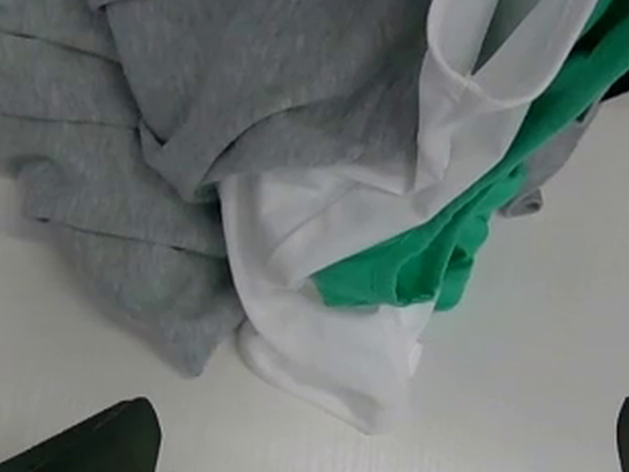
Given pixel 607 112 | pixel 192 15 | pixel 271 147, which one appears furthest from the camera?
pixel 607 112

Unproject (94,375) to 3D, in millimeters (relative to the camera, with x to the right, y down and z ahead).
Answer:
(-97, 63, 361)

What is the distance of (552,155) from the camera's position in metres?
0.417

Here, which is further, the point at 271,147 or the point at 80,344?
the point at 80,344

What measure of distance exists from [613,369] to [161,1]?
28.0cm

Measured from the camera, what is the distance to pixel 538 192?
1.385 ft

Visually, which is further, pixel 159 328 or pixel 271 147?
pixel 159 328

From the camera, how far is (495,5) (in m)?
0.244

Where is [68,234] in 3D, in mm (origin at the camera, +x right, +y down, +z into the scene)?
(-104, 1, 353)

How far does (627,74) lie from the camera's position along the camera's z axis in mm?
460

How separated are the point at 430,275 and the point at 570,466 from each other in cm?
14.9

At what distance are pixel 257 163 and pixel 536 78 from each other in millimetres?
114

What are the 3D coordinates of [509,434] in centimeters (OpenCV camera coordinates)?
(9.7, 9.8, 38.3)

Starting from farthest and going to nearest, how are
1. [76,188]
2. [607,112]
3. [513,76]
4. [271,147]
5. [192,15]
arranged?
[607,112] → [76,188] → [192,15] → [271,147] → [513,76]

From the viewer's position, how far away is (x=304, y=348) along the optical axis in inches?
13.57

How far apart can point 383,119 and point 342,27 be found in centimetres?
3.7

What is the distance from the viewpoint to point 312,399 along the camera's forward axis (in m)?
0.366

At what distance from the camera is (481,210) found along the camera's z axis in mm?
361

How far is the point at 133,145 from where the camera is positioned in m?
0.351

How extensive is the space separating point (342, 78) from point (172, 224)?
10.5 cm

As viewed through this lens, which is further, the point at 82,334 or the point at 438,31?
the point at 82,334

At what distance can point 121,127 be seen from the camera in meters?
0.353

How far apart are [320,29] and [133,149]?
10.3 centimetres
